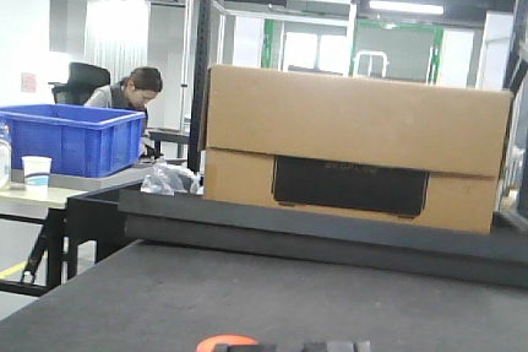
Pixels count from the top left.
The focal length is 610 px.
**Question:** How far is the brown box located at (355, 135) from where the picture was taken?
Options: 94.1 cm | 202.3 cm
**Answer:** 94.1 cm

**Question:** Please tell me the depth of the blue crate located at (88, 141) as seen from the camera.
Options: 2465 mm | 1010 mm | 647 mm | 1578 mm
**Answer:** 1578 mm

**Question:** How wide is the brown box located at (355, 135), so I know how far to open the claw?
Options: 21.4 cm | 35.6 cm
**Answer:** 21.4 cm

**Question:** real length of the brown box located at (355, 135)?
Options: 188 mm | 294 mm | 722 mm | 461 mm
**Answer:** 461 mm

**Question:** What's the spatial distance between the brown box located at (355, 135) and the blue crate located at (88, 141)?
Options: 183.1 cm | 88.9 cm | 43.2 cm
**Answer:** 88.9 cm

